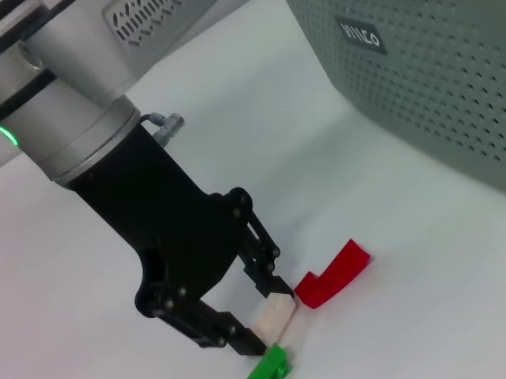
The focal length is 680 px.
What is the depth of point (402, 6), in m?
0.360
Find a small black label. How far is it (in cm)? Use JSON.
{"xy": [359, 33], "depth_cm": 43.7}
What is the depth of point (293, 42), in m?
0.726
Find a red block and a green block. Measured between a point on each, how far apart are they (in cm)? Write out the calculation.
Red block: pixel (316, 290), depth ≈ 41.7 cm
Green block: pixel (273, 367), depth ≈ 38.2 cm
Gap in the image plane ≈ 4.2 cm
Depth gap = 41.7 - 38.2 = 3.5 cm
Total distance = √(gap in the image plane² + depth gap²) = √(4.2² + 3.5²) = 5.5 cm
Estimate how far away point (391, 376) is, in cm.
36.0
